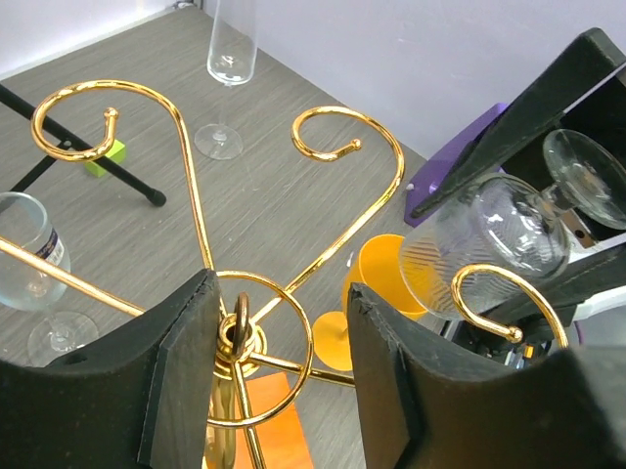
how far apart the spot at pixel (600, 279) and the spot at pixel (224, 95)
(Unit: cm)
Approximately 62.1 cm

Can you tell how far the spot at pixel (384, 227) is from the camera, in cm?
Approximately 63.9 cm

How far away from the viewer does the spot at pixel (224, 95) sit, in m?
Approximately 0.699 m

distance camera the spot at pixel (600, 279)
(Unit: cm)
Approximately 21.4 cm

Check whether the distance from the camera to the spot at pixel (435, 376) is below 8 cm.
Yes

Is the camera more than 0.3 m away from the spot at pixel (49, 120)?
Yes

